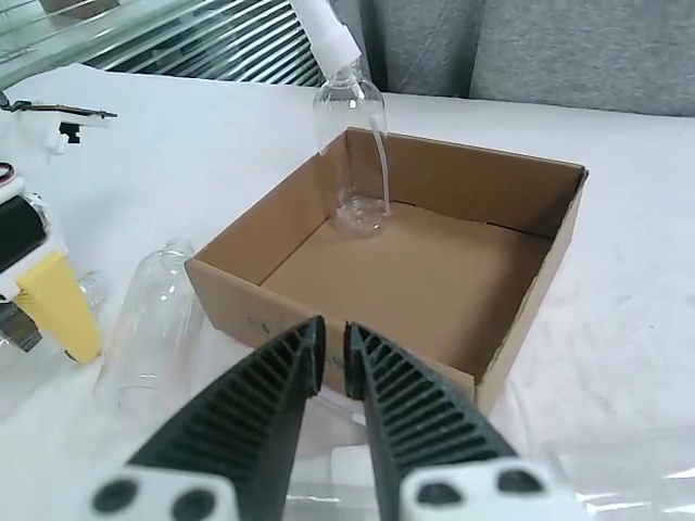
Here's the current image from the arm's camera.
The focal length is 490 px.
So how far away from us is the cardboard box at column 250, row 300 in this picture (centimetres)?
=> 22.6 cm
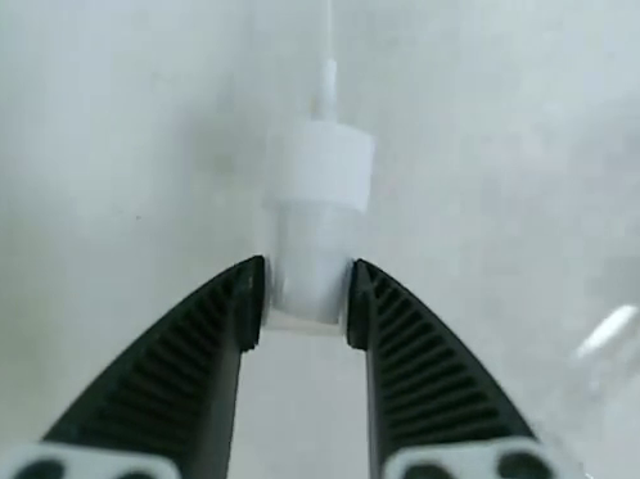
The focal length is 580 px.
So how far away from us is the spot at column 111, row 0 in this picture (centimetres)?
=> 17.1 cm
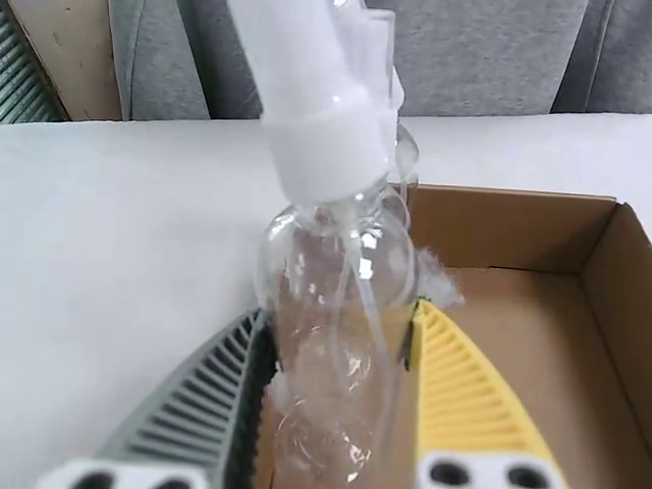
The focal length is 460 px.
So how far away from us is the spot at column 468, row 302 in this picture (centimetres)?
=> 27.8 cm
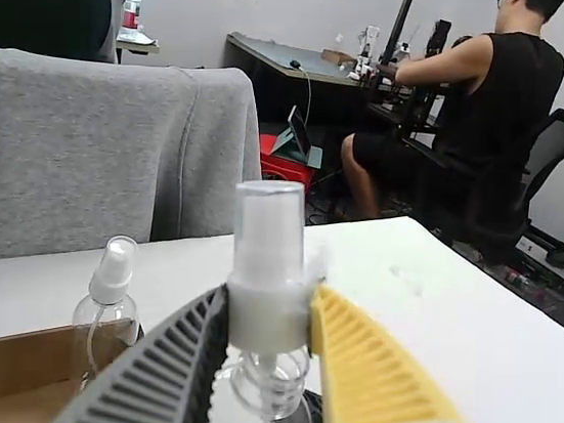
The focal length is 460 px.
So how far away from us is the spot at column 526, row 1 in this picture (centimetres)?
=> 145.0 cm
